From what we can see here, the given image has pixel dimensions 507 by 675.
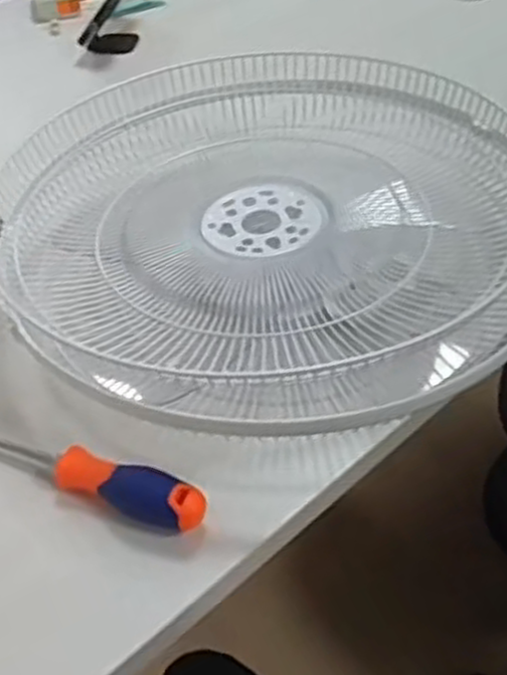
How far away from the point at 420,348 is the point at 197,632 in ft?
2.856

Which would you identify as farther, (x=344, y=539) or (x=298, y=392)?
(x=344, y=539)

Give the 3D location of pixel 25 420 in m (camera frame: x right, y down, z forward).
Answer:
(-0.171, 0.062, 0.592)

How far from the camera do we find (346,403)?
1.924ft

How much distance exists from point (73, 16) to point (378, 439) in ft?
2.953

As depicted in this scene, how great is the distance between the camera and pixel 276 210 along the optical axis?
0.678 meters

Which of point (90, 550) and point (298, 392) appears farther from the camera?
point (298, 392)

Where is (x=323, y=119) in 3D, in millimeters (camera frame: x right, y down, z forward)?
(72, -227, 807)

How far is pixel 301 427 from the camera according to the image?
0.495 m

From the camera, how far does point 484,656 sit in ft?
4.029

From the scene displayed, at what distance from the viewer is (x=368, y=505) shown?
131.6 centimetres

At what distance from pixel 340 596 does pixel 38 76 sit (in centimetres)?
91.2

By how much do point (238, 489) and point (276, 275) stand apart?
0.606 ft

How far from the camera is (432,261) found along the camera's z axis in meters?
0.623

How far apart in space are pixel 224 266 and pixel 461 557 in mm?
834

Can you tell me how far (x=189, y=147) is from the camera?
2.517 ft

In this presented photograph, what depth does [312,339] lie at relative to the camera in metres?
0.640

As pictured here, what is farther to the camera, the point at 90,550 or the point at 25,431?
the point at 25,431

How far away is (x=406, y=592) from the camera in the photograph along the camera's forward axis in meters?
1.284

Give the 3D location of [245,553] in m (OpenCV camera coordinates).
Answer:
(-0.005, 0.135, 0.505)

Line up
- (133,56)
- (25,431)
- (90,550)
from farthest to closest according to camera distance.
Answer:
1. (133,56)
2. (25,431)
3. (90,550)

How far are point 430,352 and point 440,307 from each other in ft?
0.111

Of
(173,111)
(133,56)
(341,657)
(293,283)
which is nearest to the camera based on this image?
(293,283)
